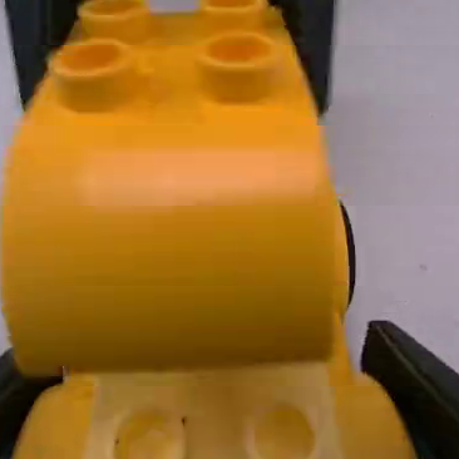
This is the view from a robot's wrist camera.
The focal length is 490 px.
Width across the yellow block at x=168, y=240, please. (in cm) Roughly is fine.
3 cm.
